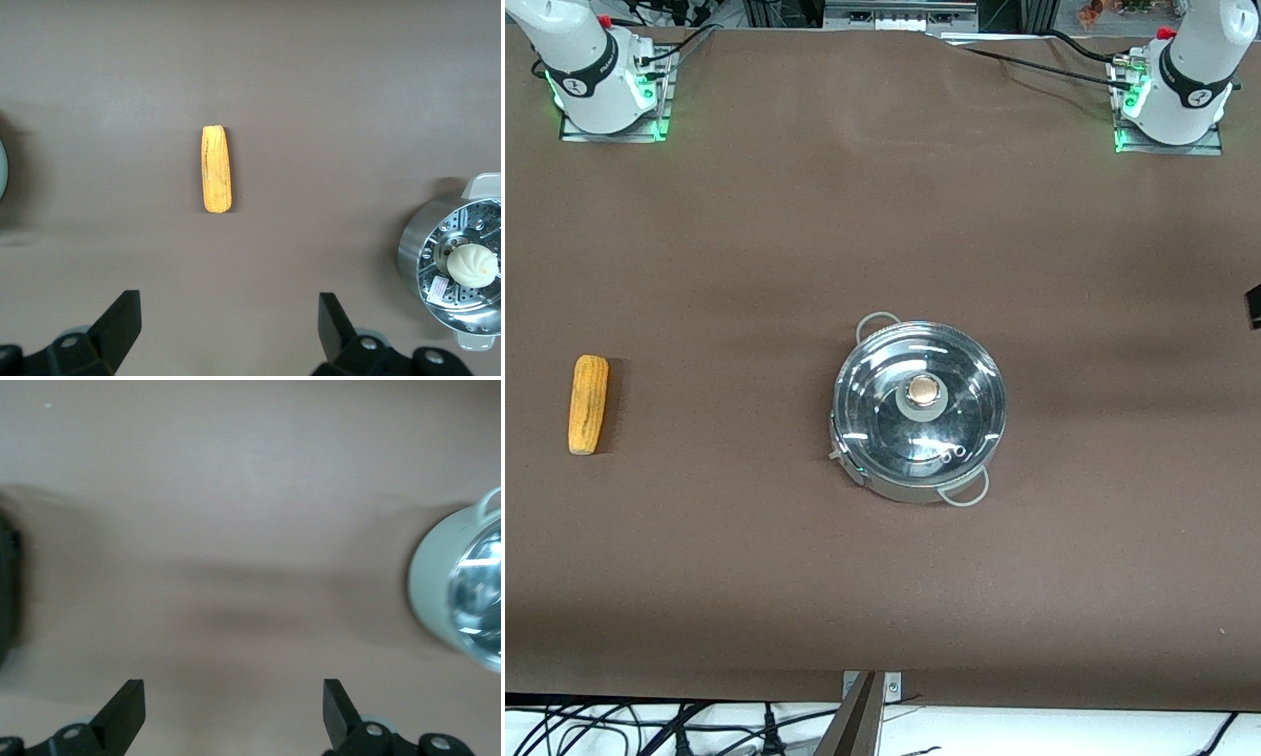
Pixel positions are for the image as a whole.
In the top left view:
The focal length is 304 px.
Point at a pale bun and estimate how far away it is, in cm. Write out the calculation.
Position in the image: (467, 264)
Edge pixels: (463, 285), (481, 245)
Apparent size = √((481 - 463)² + (285 - 245)²) = 44 px
Actual size ≈ 7.8 cm
Depth = focal length · actual size / apparent size = 304 · 7.8 / 44 = 53.9 cm
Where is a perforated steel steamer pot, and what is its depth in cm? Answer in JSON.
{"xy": [415, 259], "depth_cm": 50.1}
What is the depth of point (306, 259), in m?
0.58
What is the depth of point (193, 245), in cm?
59.0
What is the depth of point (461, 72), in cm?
52.4
